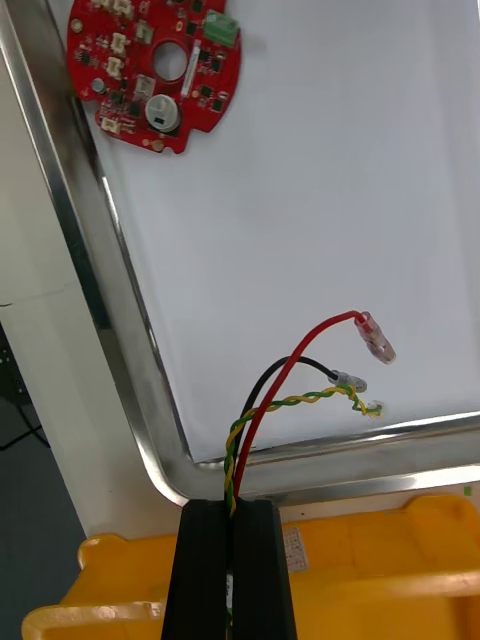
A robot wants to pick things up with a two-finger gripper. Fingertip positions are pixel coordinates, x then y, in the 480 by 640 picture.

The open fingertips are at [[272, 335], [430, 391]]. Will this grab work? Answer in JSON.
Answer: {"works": true}

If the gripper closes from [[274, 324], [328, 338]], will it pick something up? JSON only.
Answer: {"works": true}

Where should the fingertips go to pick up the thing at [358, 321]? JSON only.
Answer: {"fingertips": [[273, 307], [431, 397]]}

